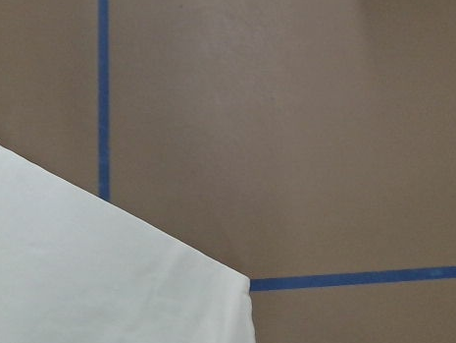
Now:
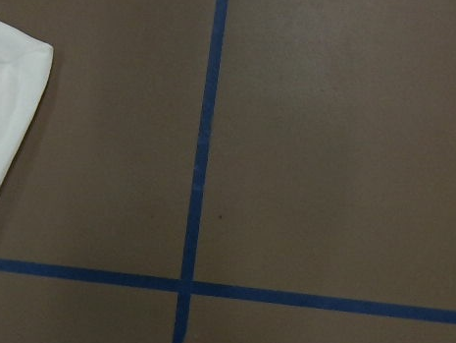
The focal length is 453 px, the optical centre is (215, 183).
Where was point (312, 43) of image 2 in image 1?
[205, 75]
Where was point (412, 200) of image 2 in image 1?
[309, 190]
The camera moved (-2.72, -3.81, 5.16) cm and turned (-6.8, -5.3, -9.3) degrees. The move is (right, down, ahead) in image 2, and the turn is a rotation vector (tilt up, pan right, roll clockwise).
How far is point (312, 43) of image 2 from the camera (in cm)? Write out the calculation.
Match in image 1: (205, 75)
Lens distortion: small
Without the rotation = (205, 75) rotated by (6.8, 5.3, 9.3) degrees = (270, 19)
Shift in x = 270 - 312 = -42 px
Pixels from centre = 270 - 215 = 55 px
Depth = (focal length · move right - pixels from centre · move ahead) / shift = (453 · (-2.72) - 55 · 5.16) / (-42) = (-1232.16 - 283.8) / (-42) = -1515.96 / (-42) = 36.1 cm
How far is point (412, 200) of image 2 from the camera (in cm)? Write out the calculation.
Match in image 1: (309, 190)
Lens distortion: small
Without the rotation = (309, 190) rotated by (6.8, 5.3, 9.3) degrees = (356, 155)
Shift in x = 356 - 412 = -56 px
Pixels from centre = 356 - 215 = 141 px
Depth = (focal length · move right - pixels from centre · move ahead) / shift = (453 · (-2.72) - 141 · 5.16) / (-56) = (-1232.16 - 727.56) / (-56) = -1959.72 / (-56) = 35.0 cm
